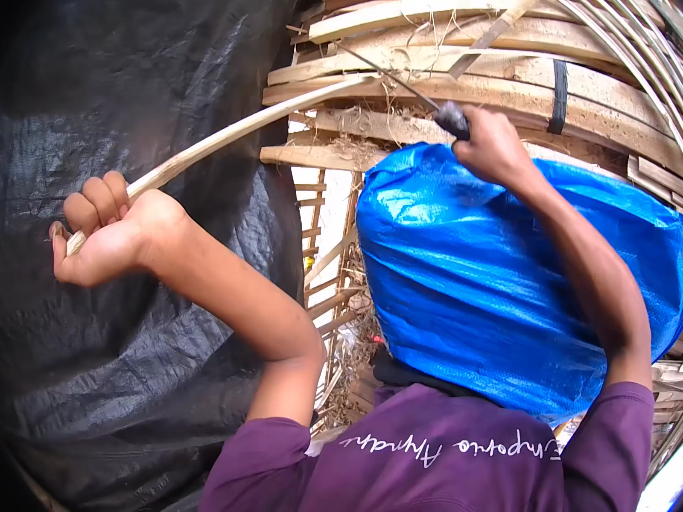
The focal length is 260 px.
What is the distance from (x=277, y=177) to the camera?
2.331 ft

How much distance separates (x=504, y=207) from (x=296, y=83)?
54.0cm

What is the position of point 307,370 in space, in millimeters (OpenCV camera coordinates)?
(-40, 132, 283)

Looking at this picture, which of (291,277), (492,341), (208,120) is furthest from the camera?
(291,277)

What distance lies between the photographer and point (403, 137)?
17.18 inches

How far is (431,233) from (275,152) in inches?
20.11

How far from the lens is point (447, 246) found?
0.29m

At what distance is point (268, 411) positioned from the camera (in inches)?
9.35

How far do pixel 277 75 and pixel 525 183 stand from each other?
61.1 cm

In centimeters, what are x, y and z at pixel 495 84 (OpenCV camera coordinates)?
(23.3, -26.5, 28.5)

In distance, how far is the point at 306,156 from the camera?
1.903 feet

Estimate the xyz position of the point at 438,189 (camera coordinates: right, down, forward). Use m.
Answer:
(0.130, -0.089, 0.328)

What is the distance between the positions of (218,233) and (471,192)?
52.2cm

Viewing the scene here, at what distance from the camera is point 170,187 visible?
1.167 ft

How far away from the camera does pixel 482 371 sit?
331 mm

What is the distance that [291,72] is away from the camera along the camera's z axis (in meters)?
0.51

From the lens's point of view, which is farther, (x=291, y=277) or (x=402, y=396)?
(x=291, y=277)

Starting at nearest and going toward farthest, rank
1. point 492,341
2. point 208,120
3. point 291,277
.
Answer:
1. point 492,341
2. point 208,120
3. point 291,277

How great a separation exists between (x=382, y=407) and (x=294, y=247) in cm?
49.9

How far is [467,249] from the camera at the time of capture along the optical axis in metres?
0.28

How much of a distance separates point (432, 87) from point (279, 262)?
0.52m

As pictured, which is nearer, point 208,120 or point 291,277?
point 208,120
